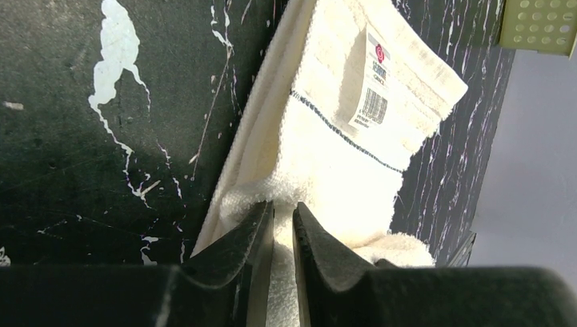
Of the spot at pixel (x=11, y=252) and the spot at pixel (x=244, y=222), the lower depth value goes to the spot at pixel (x=11, y=252).
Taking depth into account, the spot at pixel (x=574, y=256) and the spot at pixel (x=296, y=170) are 78.1 centimetres apart.
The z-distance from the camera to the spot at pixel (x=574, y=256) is 66.9 centimetres.
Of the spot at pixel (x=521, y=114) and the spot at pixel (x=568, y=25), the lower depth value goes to the spot at pixel (x=568, y=25).
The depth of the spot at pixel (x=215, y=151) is 12.9 centimetres.
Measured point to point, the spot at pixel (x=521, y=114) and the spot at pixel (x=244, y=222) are 73.2 centimetres apart.
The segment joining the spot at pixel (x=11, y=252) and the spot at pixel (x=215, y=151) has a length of 6.7 centimetres.
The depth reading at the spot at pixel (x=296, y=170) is 14.7 centimetres.
